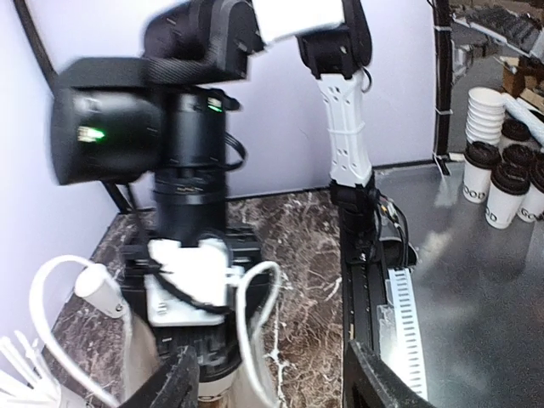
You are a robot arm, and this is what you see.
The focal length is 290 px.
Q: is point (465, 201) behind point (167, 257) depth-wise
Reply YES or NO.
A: YES
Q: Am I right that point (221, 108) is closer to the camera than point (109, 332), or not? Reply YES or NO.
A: YES
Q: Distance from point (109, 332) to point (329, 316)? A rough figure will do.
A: It's about 47 cm.
